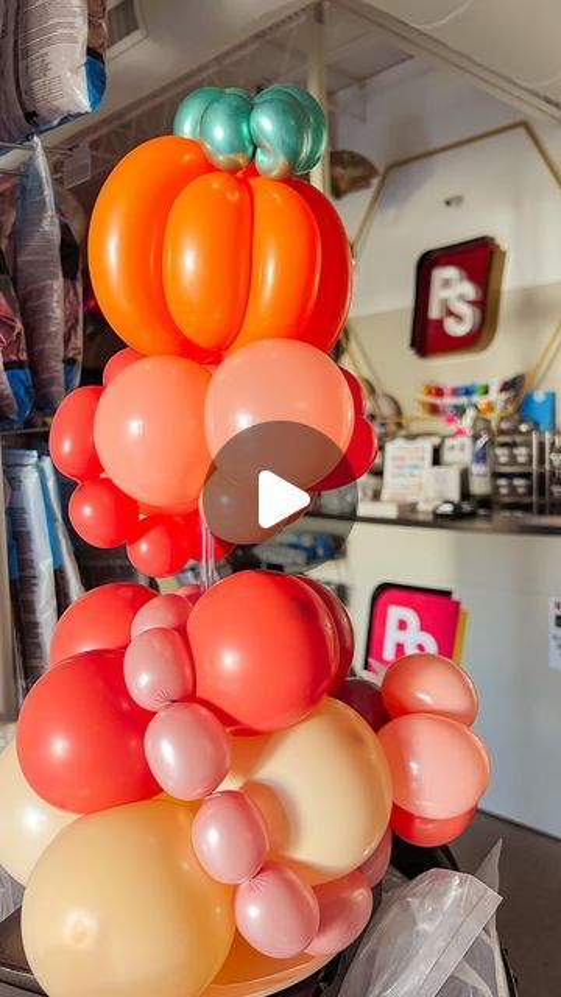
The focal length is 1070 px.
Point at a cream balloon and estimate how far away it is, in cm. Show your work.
Location: (318, 790)
Edge pixels: (295, 725), (348, 871)
Span in pixels = √((348 - 295)² + (871 - 725)²) = 155 px
True span ≈ 17.8 cm
Distance = focal length × true span / span in pixels = 1070 × 17.8 / 155 = 122.9 cm
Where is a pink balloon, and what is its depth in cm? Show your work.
Location: (435, 765)
Edge pixels: (390, 722), (474, 806)
Span in pixels = √((474 - 390)² + (806 - 722)²) = 119 px
True span ≈ 14.7 cm
Distance = focal length × true span / span in pixels = 1070 × 14.7 / 119 = 132.2 cm
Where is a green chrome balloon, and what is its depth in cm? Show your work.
Location: (314, 122)
Edge pixels: (285, 83), (320, 158)
Span in pixels = √((320 - 285)² + (158 - 83)²) = 83 px
True span ≈ 10.0 cm
Distance = focal length × true span / span in pixels = 1070 × 10.0 / 83 = 128.9 cm
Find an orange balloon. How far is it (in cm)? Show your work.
Location: (141, 242)
Edge pixels: (131, 345), (151, 139)
Span in pixels = √((151 - 131)² + (345 - 139)²) = 207 px
True span ≈ 25.4 cm
Distance = focal length × true span / span in pixels = 1070 × 25.4 / 207 = 131.3 cm
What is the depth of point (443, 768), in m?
1.310
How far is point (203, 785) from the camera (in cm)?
115.1
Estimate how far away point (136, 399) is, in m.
1.291
